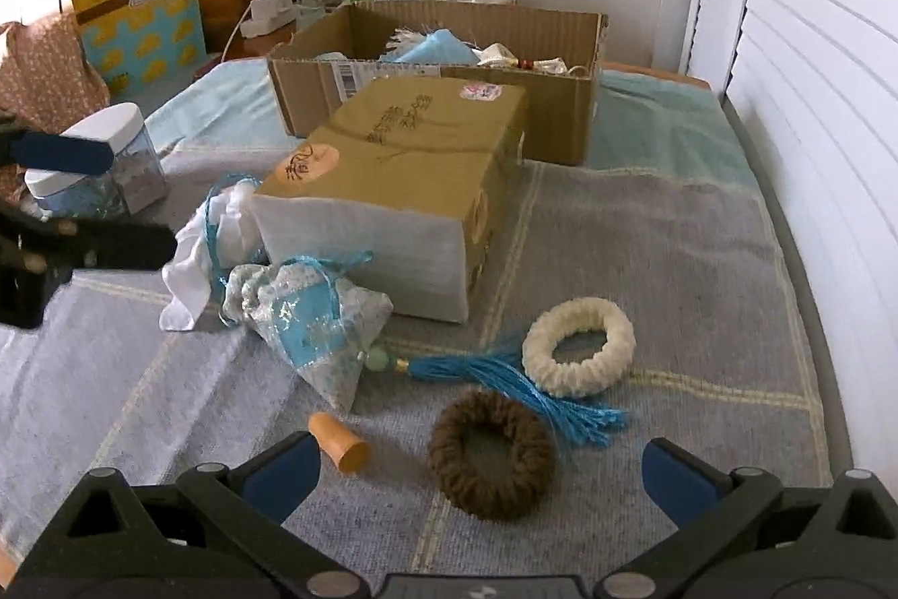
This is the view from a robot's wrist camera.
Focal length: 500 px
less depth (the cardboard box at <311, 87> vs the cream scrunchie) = the cream scrunchie
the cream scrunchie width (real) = 4.5 cm
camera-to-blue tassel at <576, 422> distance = 17.9 cm
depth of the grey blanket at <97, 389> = 19.5 cm
